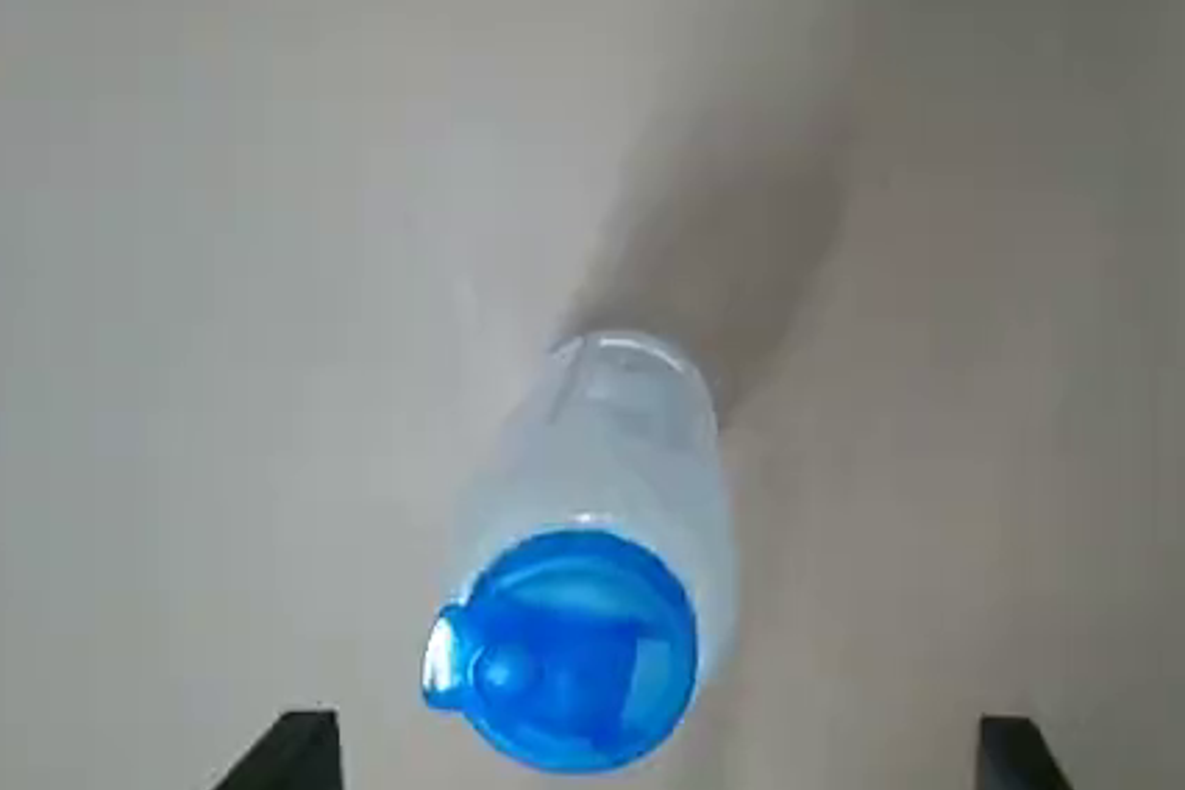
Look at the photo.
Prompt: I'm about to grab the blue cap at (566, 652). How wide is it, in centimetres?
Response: 6.3 cm

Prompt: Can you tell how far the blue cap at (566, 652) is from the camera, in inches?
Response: 10.5 in

